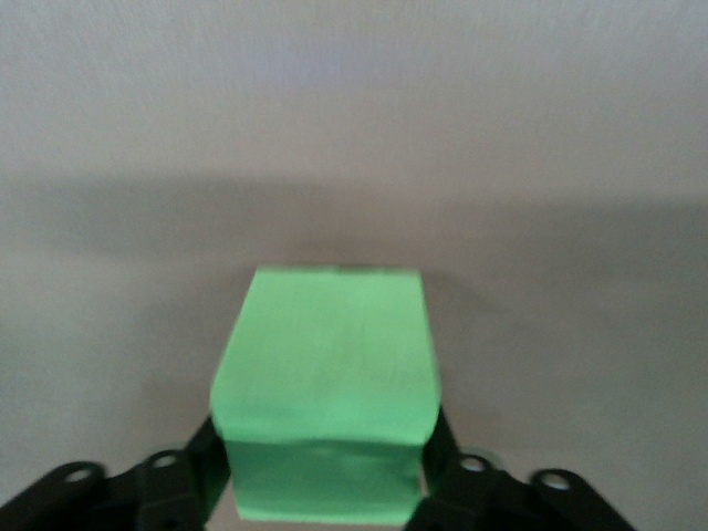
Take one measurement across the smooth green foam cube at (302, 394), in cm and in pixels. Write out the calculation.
True size ~ 6.2 cm
Edge pixels: (211, 392), (439, 398)
Size in pixels = sqrt((439 - 211)**2 + (398 - 392)**2) = 228 px
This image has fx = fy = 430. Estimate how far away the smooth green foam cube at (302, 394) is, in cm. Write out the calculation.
Depth = focal length * true size / size in pixels = 430 * 6.2 / 228 = 11.7 cm
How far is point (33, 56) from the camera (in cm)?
15.0
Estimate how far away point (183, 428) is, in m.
0.21
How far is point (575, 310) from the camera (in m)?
0.17
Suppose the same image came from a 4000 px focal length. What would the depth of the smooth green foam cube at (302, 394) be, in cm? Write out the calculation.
Depth = focal length * true size / size in pixels = 4000 * 6.2 / 228 = 108.8 cm
